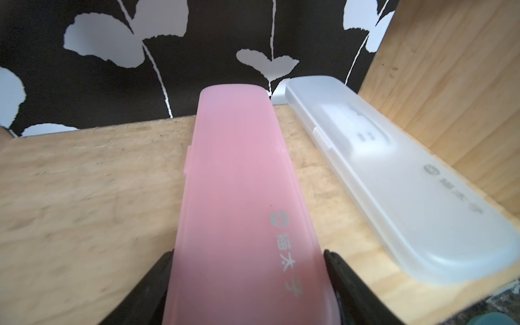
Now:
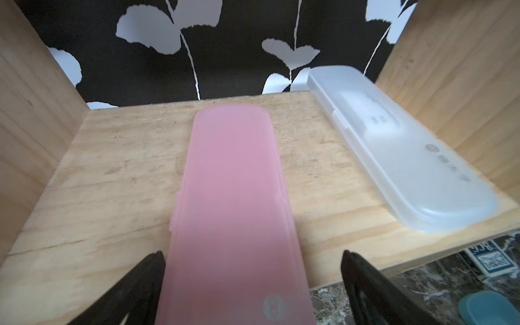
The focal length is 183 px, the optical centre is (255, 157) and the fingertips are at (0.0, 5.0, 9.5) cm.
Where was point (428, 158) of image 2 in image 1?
[429, 184]
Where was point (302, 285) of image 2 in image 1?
out of view
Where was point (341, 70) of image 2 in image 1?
[321, 80]
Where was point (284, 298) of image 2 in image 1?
out of view
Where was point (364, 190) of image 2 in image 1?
[357, 228]
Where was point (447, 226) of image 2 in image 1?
[463, 276]
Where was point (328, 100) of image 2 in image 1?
[308, 115]
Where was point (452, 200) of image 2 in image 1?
[467, 242]
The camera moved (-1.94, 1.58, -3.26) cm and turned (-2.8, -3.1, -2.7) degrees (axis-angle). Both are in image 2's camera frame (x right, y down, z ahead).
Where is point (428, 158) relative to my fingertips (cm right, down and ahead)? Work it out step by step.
In image 1: (429, 184)
Lens distortion: small
Corrected for the turn = (429, 184) rotated by (2.8, 3.1, 2.7) degrees = (446, 185)
Disparity in y = 185 - 158 = 27 px
Pixels from centre = 185 - 157 = 28 px
Depth = (focal length · move down - pixels from centre · move ahead) / disparity = (183 · 1.58 - 28 · (-3.26)) / 27 = (289.14 - (-91.28)) / 27 = 380.42 / 27 = 14.1 cm
Right of the camera ≈ 13.5 cm
Down from the camera ≈ 0.1 cm
From the fingertips = (right, down, depth) - fingertips = (13.5, 0.1, 14.1) - (0.0, 5.0, 9.5) = (13.5, -4.9, 4.6) cm
Between the fingers? no
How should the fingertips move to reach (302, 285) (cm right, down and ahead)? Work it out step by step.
In image 1: out of view, so can't triangulate
Depth by eye ≈ 9.2 cm
Right of the camera ≈ 2.4 cm
Down from the camera ≈ 6.0 cm
From the fingertips = (right, down, depth) - fingertips = (2.4, 6.0, 9.2) - (0.0, 5.0, 9.5) = (2.4, 1.0, -0.3) cm
Between the fingers? maybe
